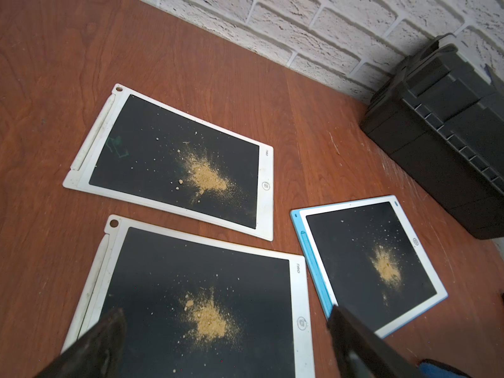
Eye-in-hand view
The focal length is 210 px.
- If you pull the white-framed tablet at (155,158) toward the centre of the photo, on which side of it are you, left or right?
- Right.
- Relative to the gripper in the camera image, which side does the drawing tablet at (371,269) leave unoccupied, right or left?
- Left.
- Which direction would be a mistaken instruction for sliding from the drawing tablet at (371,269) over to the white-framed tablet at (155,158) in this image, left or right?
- Right.
